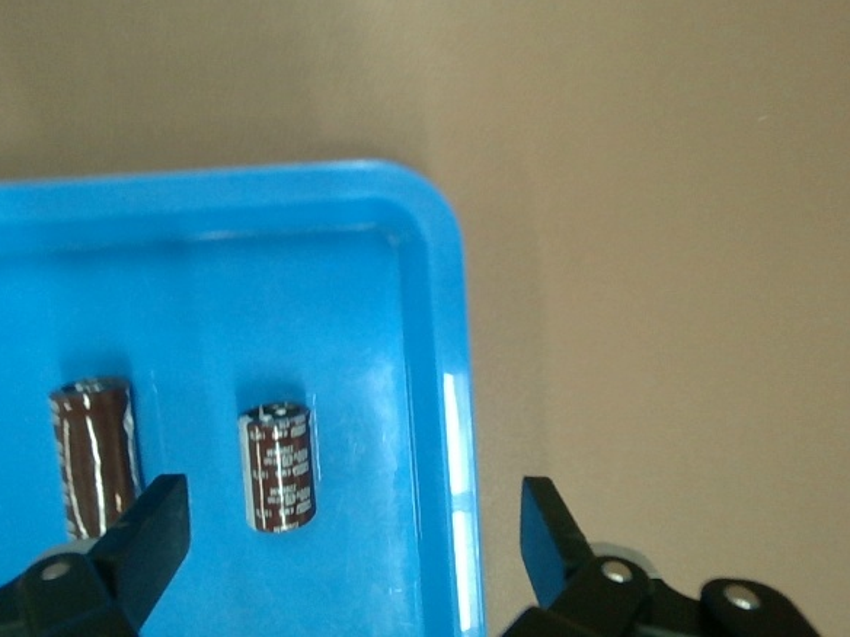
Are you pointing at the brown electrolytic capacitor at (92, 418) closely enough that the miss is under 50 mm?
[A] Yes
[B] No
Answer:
[B] No
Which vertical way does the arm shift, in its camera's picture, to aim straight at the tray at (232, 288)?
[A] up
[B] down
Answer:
[A] up
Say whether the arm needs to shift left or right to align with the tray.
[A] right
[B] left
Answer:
[B] left
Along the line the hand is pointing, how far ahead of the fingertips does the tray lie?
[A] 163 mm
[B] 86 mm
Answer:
[B] 86 mm
